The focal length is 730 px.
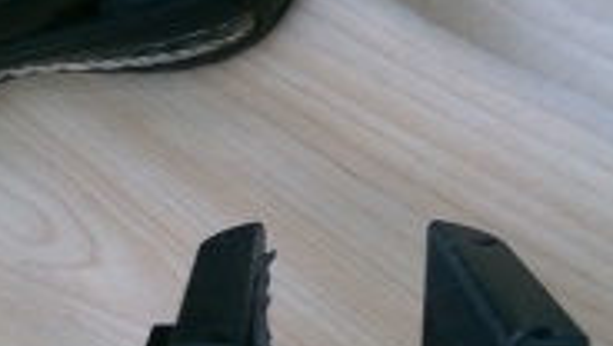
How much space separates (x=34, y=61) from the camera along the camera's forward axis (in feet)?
0.57

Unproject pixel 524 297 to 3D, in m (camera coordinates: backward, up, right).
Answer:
(-0.079, -0.014, 0.024)

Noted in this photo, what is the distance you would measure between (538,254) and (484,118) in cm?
3.8

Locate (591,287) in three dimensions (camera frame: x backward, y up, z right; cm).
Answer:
(-18.7, -3.0, 7.3)

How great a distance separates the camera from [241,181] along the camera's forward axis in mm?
191

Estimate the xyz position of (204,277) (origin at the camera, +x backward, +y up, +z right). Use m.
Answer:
(-0.089, -0.013, -0.013)

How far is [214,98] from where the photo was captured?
193 mm

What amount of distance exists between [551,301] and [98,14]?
0.12 meters

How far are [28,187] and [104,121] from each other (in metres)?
0.03

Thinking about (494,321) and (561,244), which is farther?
(561,244)

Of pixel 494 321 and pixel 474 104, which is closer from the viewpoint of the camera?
pixel 494 321

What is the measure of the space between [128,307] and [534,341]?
0.453 feet

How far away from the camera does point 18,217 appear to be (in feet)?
0.63

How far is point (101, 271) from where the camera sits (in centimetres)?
18.9

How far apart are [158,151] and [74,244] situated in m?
0.03

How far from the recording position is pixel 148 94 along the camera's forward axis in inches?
7.60

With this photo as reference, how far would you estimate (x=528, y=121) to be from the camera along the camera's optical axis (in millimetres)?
191

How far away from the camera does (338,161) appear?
0.19m

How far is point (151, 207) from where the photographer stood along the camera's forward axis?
7.50 inches

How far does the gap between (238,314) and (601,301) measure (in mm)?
137
